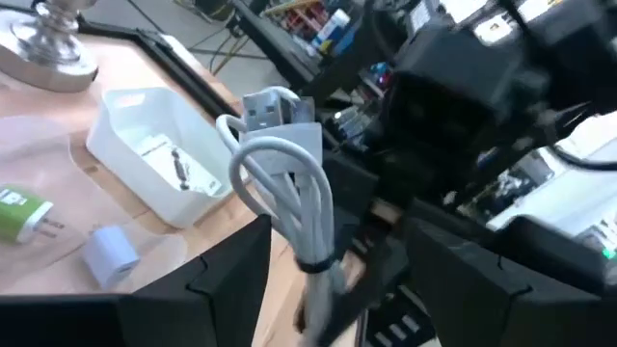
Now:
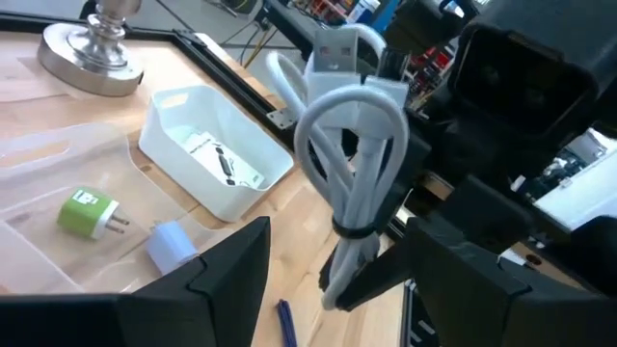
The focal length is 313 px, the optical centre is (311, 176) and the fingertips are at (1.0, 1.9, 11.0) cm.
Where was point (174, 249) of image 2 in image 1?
[114, 256]
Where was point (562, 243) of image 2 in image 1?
[491, 242]
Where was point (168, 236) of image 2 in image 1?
[107, 242]
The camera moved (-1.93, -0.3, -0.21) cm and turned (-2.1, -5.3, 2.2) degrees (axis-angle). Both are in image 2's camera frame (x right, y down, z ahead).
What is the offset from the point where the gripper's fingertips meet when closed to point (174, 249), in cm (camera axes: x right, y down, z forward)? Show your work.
Match in image 1: (114, 256)
Lens distortion: small, but there's too little parallax to triangulate reliably
Estimated depth ≈ 31.6 cm
Right of the camera = (x - centre x) × depth / focal length = (174 - 311) × 31.6 / 313 = -13.8 cm
Down from the camera = (y - centre y) × depth / focal length = (249 - 176) × 31.6 / 313 = 7.4 cm
From the fingertips = (right, down, depth) - fingertips = (-13.8, 7.4, 31.6) - (1.0, 1.9, 11.0) = (-14.8, 5.5, 20.6) cm
If I closed now, would that point be between the fingertips? no
